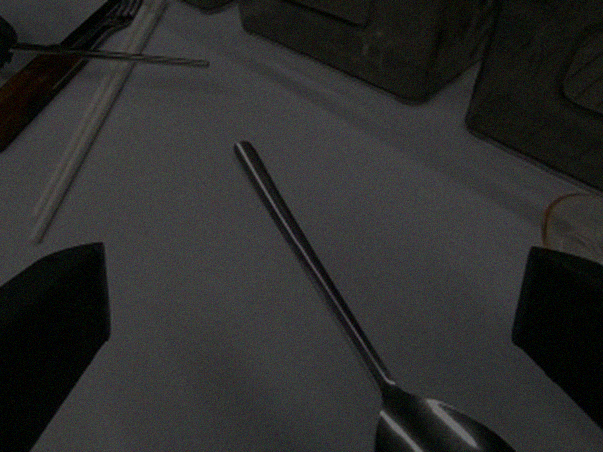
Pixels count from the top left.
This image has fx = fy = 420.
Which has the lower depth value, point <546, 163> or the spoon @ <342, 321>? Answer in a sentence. Of the spoon @ <342, 321> and point <546, 163>, the one nearer the lens is the spoon @ <342, 321>.
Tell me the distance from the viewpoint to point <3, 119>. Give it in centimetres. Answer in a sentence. The range from the camera to point <3, 119> is 22.5 cm.
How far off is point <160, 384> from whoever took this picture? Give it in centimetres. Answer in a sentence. Measured from the camera, point <160, 384> is 13.6 cm away.
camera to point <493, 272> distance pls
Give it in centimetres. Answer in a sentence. Along the camera's viewing axis, point <493, 272> is 15.8 cm out.
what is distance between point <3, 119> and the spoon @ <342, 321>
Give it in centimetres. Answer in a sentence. The Euclidean distance from point <3, 119> to the spoon @ <342, 321> measures 22.0 cm.
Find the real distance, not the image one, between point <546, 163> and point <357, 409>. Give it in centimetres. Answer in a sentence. The direct distance between point <546, 163> and point <357, 409> works out to 13.3 cm.
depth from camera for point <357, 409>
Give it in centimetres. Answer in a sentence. The depth at point <357, 409> is 12.9 cm.
